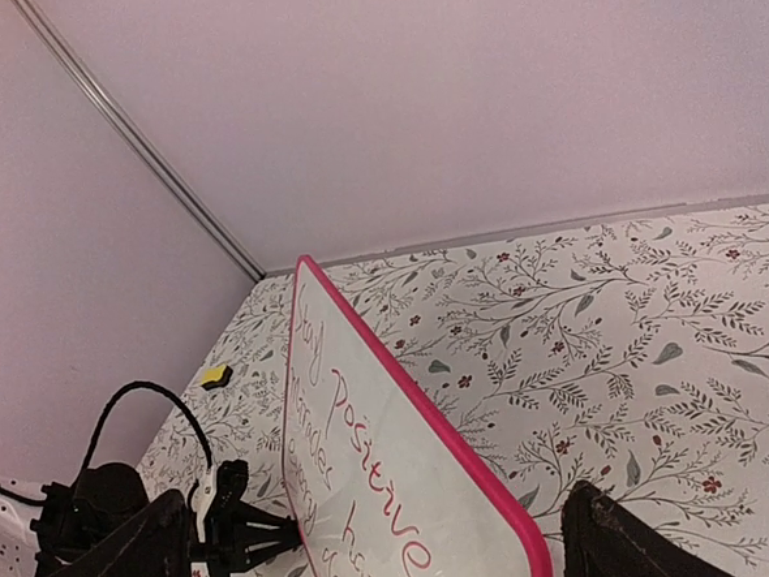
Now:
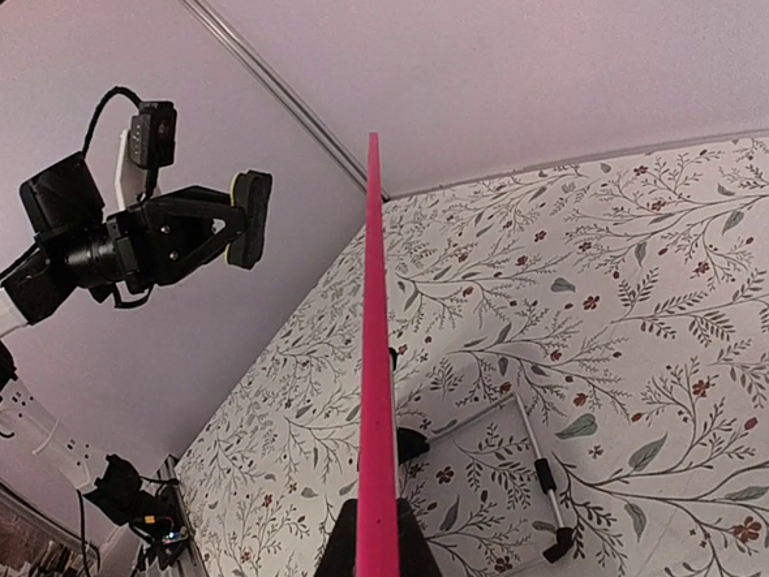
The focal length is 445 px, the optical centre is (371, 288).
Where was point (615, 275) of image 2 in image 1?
[484, 356]
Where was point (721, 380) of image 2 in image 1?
[578, 440]
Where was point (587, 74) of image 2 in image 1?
[455, 172]
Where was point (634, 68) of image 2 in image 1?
[498, 167]
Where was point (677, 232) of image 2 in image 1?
[536, 315]
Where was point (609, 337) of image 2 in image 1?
[483, 411]
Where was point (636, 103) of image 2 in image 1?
[499, 196]
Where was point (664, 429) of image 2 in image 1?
[536, 482]
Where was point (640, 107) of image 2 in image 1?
[502, 199]
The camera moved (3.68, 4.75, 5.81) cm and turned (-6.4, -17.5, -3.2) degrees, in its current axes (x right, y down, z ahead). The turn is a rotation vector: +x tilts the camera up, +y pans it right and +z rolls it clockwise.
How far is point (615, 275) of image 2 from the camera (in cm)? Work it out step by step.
Match in image 1: (484, 356)
Lens distortion: too large to triangulate
Estimated depth ≈ 36.8 cm
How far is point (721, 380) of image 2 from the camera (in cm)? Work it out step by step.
Match in image 1: (578, 440)
Lens distortion: too large to triangulate
Estimated depth ≈ 23.1 cm
